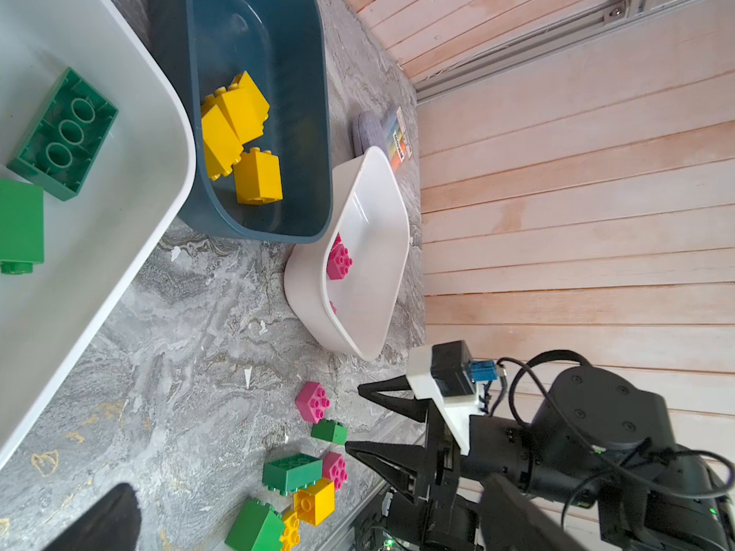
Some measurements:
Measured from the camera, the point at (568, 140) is 764 mm away.
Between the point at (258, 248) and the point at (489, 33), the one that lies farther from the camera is the point at (489, 33).
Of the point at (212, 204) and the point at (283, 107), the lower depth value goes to the point at (212, 204).
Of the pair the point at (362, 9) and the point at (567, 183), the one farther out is the point at (567, 183).
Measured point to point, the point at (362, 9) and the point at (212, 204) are 550 mm apart.
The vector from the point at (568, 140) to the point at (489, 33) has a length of 244 mm.
